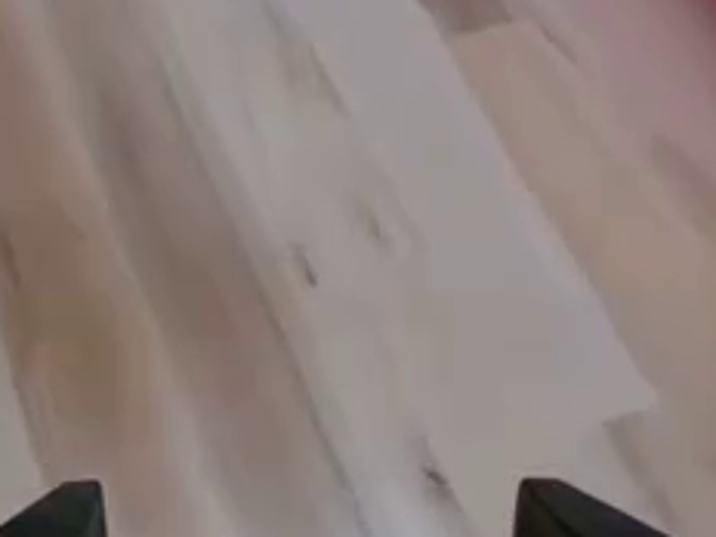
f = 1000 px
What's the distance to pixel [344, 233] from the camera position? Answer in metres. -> 0.319 metres
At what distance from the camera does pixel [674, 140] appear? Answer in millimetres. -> 361 millimetres
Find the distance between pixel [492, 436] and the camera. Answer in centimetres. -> 28.9 centimetres
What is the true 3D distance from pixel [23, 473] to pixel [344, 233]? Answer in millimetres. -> 123 millimetres
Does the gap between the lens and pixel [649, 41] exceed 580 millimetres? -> No
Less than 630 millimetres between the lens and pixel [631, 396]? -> Yes
